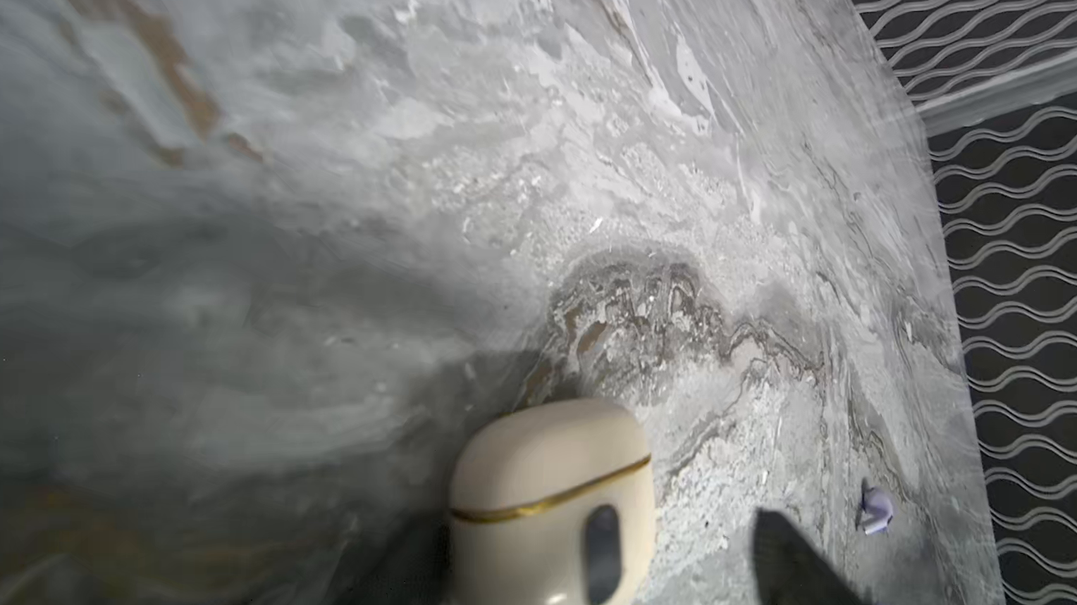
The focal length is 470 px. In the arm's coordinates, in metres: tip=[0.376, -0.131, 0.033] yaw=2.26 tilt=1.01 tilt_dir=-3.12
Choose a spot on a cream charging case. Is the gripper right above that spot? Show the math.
Cream charging case: at (550, 529)
Going straight down, the gripper lands at: (586, 542)
Offset right in the picture ≈ -0.009 m
Offset up in the picture ≈ 0.003 m
Picture right, in the arm's axes = (cos(yaw), sin(yaw)) = (cos(2.26), sin(2.26)) = (-0.636, 0.772)
Picture up, in the arm's axes = (-sin(yaw), cos(yaw)) = (-0.772, -0.636)
Move = offset right * picture right + offset up * picture up = -0.009 * (-0.636, 0.772) + 0.003 * (-0.772, -0.636) = (0.003, -0.009) m
New position = tip + move = (0.376, -0.131) + (0.003, -0.009) = (0.379, -0.140) m
Length of the move = sqrt(0.003^2 + (-0.009)^2) = 0.009 m
Lined up (within 0.02 m)? 0.009 < 0.02, so yes
